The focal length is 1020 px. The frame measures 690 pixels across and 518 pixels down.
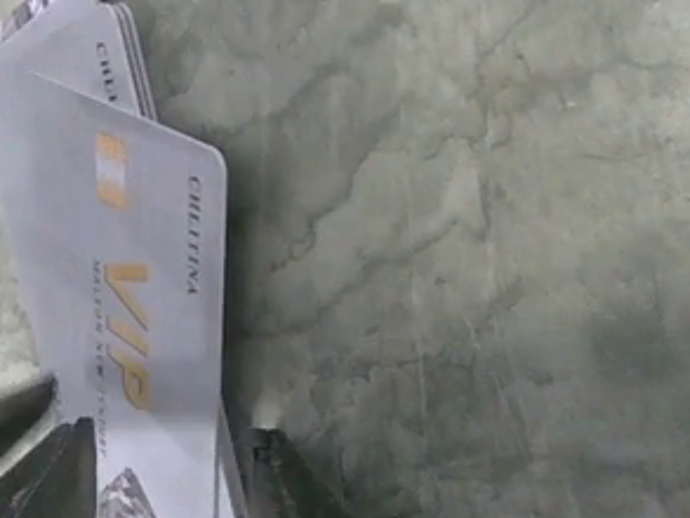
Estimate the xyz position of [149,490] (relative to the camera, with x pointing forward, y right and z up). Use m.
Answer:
(0.175, -0.034, -0.041)

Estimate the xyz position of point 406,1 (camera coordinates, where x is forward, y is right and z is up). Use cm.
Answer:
(11.4, 0.6, 2.8)

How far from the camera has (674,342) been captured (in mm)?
100

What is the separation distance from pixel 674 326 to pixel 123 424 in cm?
10.5

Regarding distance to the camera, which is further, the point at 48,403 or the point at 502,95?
the point at 48,403

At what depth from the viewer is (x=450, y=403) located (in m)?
0.123

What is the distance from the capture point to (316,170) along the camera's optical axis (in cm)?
13.0

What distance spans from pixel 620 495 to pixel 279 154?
5.9cm

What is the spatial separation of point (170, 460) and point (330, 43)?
0.079m

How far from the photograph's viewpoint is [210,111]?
143mm

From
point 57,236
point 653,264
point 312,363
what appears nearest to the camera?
point 653,264

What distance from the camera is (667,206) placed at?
0.097 m

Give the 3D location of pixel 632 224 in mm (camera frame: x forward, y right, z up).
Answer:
(100, 26, 3)

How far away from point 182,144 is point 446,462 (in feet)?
0.182

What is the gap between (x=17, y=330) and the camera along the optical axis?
211mm

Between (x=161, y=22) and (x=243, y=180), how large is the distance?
0.027 meters

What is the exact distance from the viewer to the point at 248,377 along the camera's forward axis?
152mm

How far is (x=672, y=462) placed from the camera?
10.3 cm

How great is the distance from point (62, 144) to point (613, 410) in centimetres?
10.2

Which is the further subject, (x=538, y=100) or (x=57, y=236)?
(x=57, y=236)

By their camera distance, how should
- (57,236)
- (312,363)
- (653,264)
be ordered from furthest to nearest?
(57,236)
(312,363)
(653,264)

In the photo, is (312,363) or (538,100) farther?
(312,363)

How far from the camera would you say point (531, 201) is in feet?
0.354
